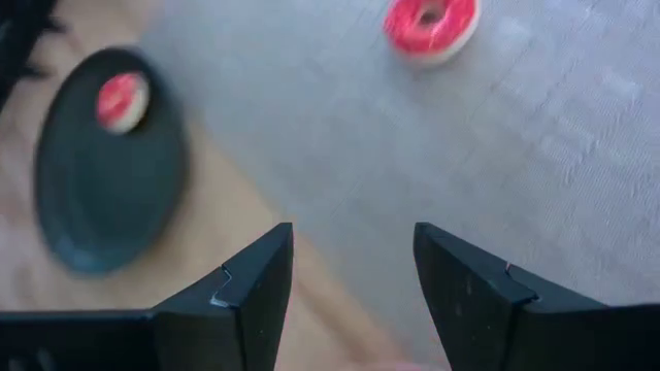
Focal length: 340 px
**To get the black plate at pixel (108,176) more centred, should the arm rotate the camera a bit left?**
yes

**From the camera's view, which way would the red donut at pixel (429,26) have to be slid to move it toward the gripper, left or right?**
left

**Starting from the middle of the photo, should the arm slide left or right to avoid the black plate at pixel (108,176)?**
right

